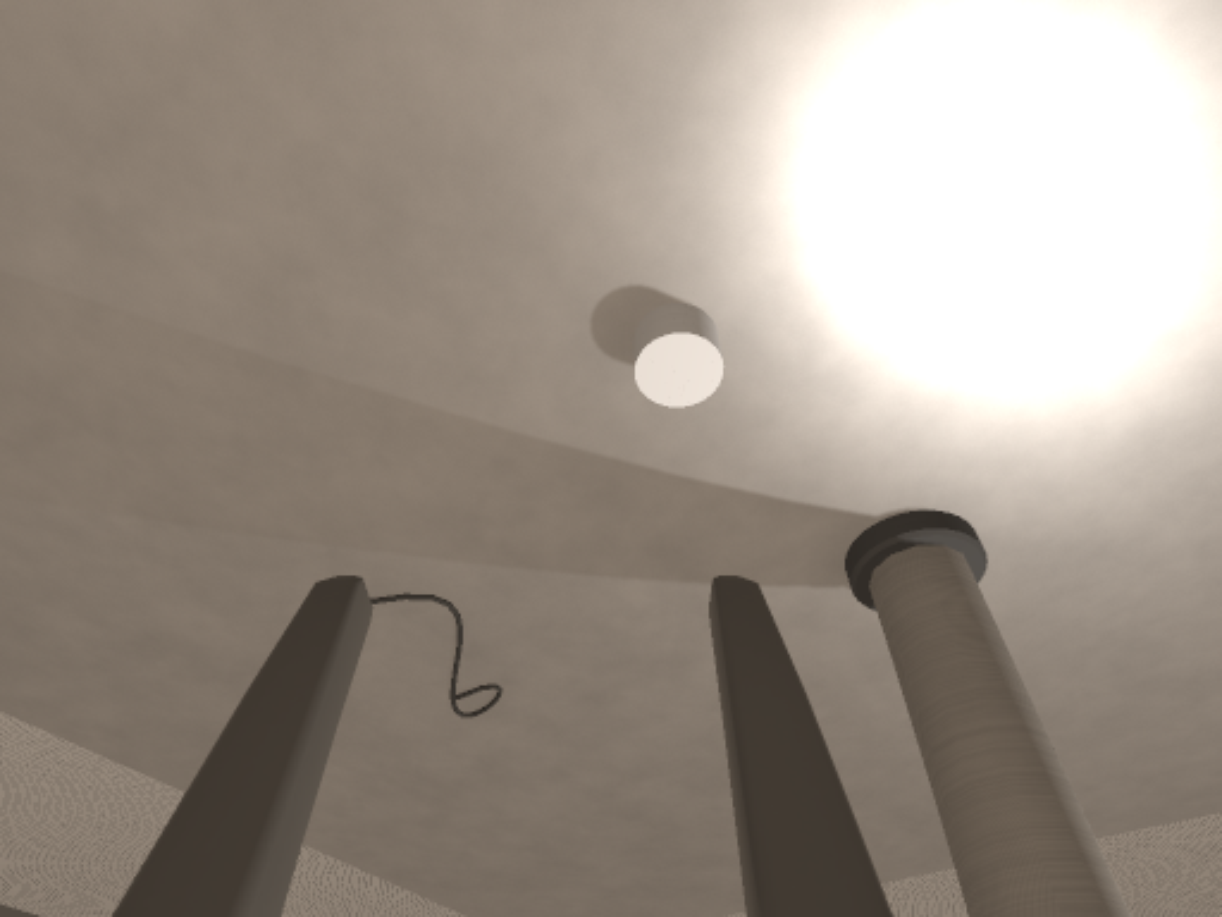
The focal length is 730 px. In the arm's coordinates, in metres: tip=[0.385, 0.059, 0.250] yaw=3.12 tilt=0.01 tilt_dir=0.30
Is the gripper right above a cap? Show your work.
Cap: at (676, 354)
Going straight down, the gripper lands at: (597, 74)
Error right in the image: about 0.040 m
Error up in the image: about -0.122 m
Image right, in the arm's axes = (cos(yaw), sin(yaw)) = (cos(3.12), sin(3.12)) = (-1.000, 0.022)
Image up, in the arm's axes = (-sin(yaw), cos(yaw)) = (-0.022, -1.000)
Move = error right * image right + error up * image up = 0.040 * (-1.000, 0.022) + (-0.122) * (-0.022, -1.000) = (-0.037, 0.123) m
Target = tip + move = (0.385, 0.059) + (-0.037, 0.123) = (0.348, 0.182) m
Length of the move = sqrt((-0.037)^2 + 0.123^2) = 0.128 m
Lined up (within 0.02 m)? 0.128 >= 0.02, so no
